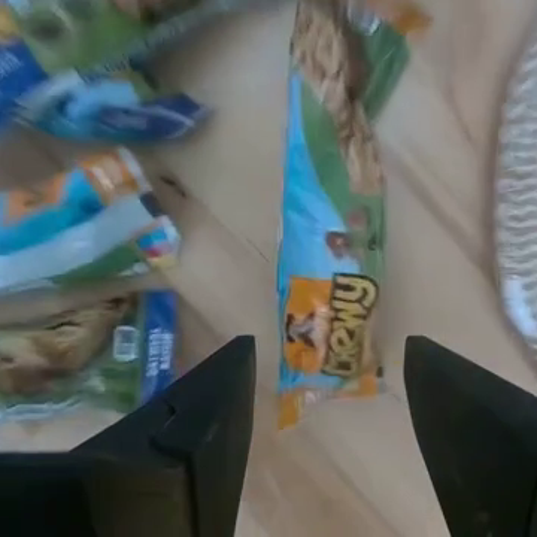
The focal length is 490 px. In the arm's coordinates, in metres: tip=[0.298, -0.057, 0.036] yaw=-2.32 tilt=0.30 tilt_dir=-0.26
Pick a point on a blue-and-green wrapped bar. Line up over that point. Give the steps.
Blue-and-green wrapped bar: at (331, 237)
Where the gripper would land: (336, 331)
Gap right in the image ≈ 0.000 m
Gap up in the image ≈ 0.025 m
Image right, in the arm's axes = (cos(yaw), sin(yaw)) = (cos(-2.32), sin(-2.32)) = (-0.681, -0.732)
Image up, in the arm's axes = (-sin(yaw), cos(yaw)) = (0.732, -0.681)
Move = gap right × image right + gap up × image up = 0.000 × (-0.681, -0.732) + 0.025 × (0.732, -0.681) = (0.018, -0.017) m
Goal = tip + move = (0.298, -0.057) + (0.018, -0.017) = (0.316, -0.074) m
Distance to move = √(0.018² + (-0.017)²) = 0.025 m
Lined up before moving (within 0.02 m)? 0.025 ≥ 0.02, so no
